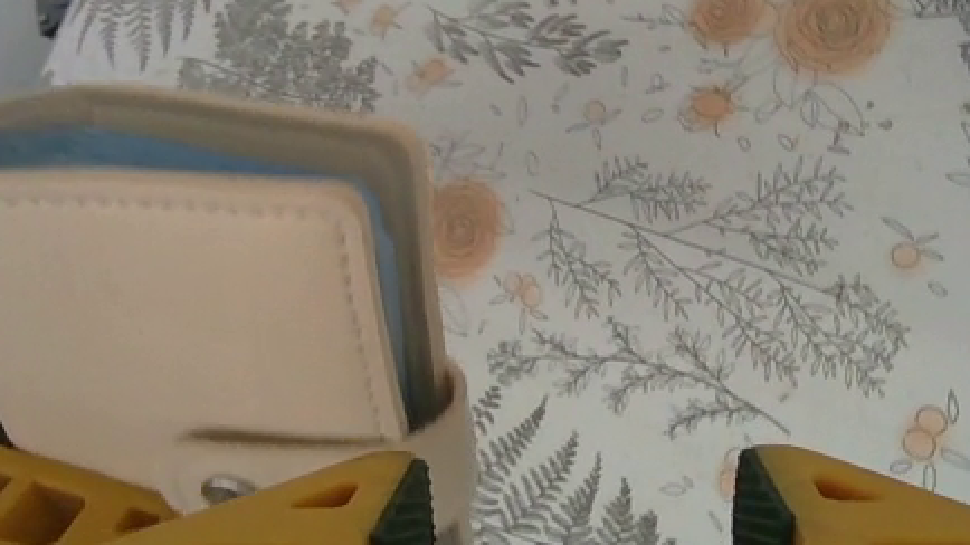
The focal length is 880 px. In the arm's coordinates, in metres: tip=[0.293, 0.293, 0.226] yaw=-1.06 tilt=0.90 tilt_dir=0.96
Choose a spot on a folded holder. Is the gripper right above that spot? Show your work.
Folded holder: at (153, 287)
Where the gripper would land: (918, 470)
Gap right in the image ≈ -0.058 m
Gap up in the image ≈ 0.026 m
Image right, in the arm's axes = (cos(yaw), sin(yaw)) = (cos(-1.06), sin(-1.06)) = (0.489, -0.872)
Image up, in the arm's axes = (-sin(yaw), cos(yaw)) = (0.872, 0.489)
Move = gap right × image right + gap up × image up = -0.058 × (0.489, -0.872) + 0.026 × (0.872, 0.489) = (-0.006, 0.063) m
Goal = tip + move = (0.293, 0.293) + (-0.006, 0.063) = (0.287, 0.356) m
Distance to move = √((-0.006)² + 0.063²) = 0.063 m
Lined up (within 0.02 m)? 0.063 ≥ 0.02, so no
